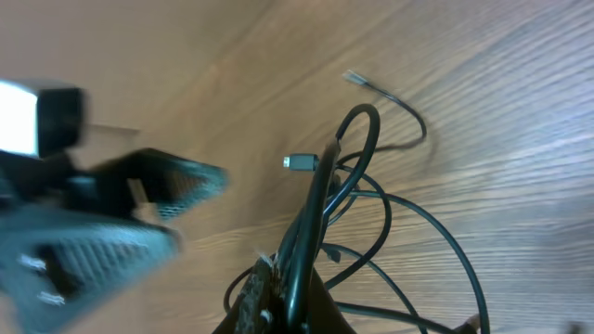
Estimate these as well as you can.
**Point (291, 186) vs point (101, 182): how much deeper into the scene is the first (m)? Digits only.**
0.292

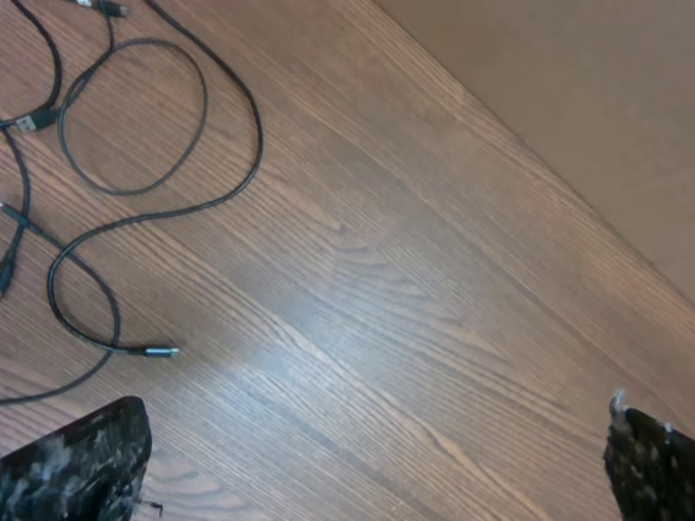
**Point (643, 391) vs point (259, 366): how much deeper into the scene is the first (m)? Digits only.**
0.136

